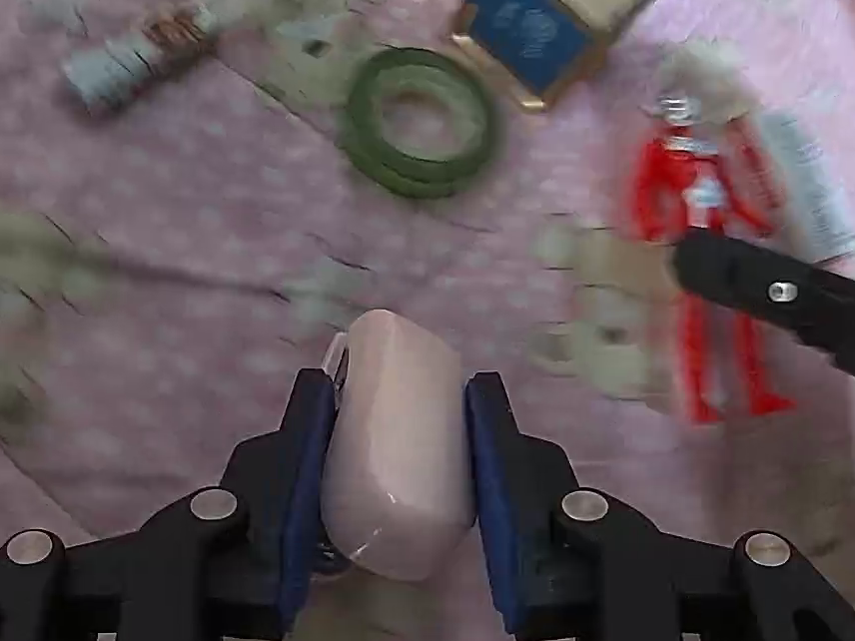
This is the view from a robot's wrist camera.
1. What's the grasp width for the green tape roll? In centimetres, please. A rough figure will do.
5 cm
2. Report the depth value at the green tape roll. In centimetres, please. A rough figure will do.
19 cm
